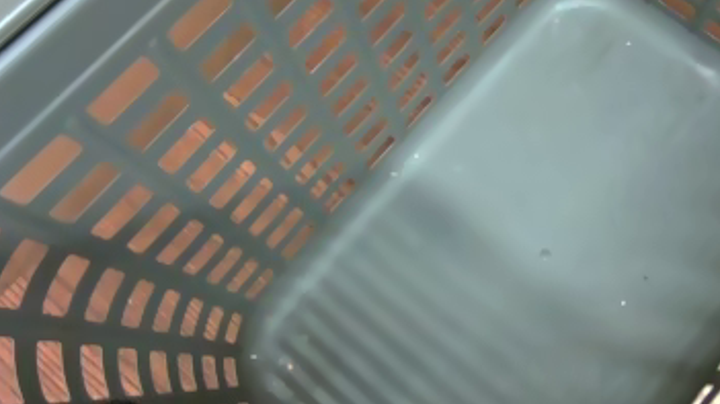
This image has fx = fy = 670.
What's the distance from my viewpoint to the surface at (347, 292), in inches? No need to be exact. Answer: Maybe 15 in.
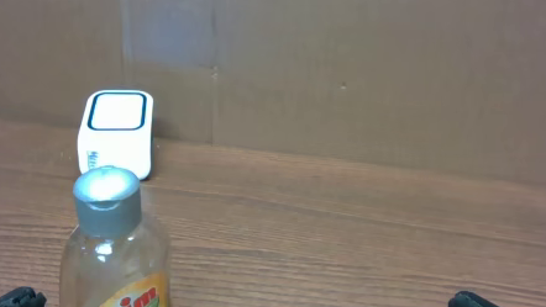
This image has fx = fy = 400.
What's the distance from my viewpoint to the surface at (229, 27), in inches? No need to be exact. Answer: Maybe 23 in.
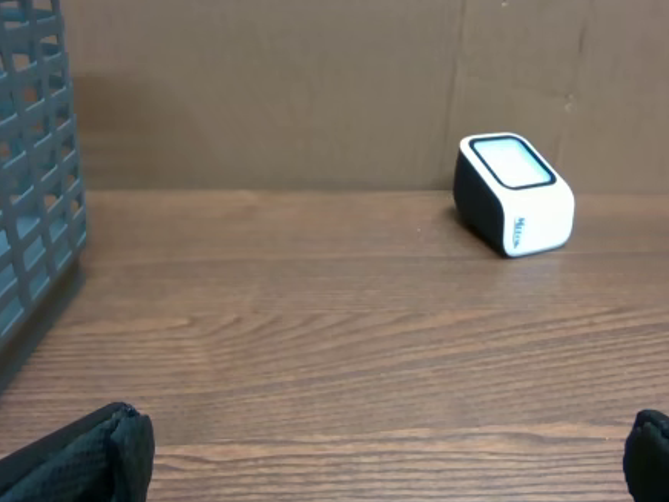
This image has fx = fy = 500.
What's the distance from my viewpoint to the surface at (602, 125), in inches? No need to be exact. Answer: Maybe 23 in.
